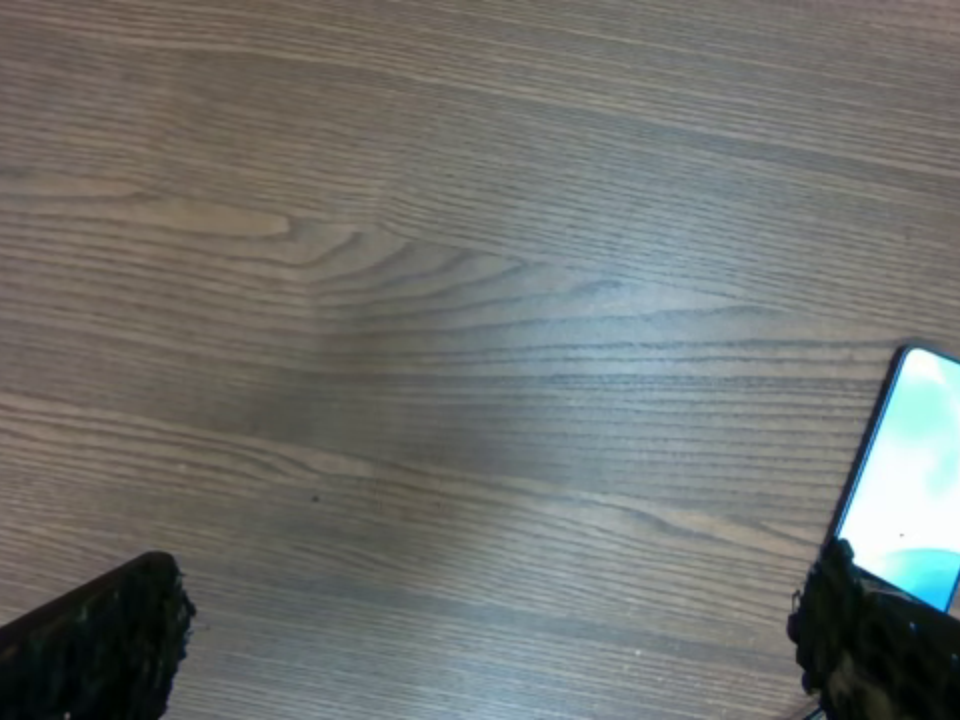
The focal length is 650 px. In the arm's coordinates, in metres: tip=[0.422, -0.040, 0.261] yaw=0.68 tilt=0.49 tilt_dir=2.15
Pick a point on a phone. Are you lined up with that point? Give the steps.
Phone: at (945, 427)
Spot straight below the gripper: (475, 435)
Gap right in the picture ~ 0.262 m
Gap up in the picture ~ 0.006 m
Picture right, in the arm's axes = (cos(yaw), sin(yaw)) = (cos(0.68), sin(0.68)) = (0.778, 0.629)
Picture up, in the arm's axes = (-sin(yaw), cos(yaw)) = (-0.629, 0.778)
Move = gap right * picture right + gap up * picture up = 0.262 * (0.778, 0.629) + 0.006 * (-0.629, 0.778) = (0.200, 0.169) m
Target = tip + move = (0.422, -0.040) + (0.200, 0.169) = (0.622, 0.129) m
Distance to move = sqrt(0.200**2 + 0.169**2) = 0.262 m
Lined up (within 0.02 m)? 0.262 >= 0.02, so no
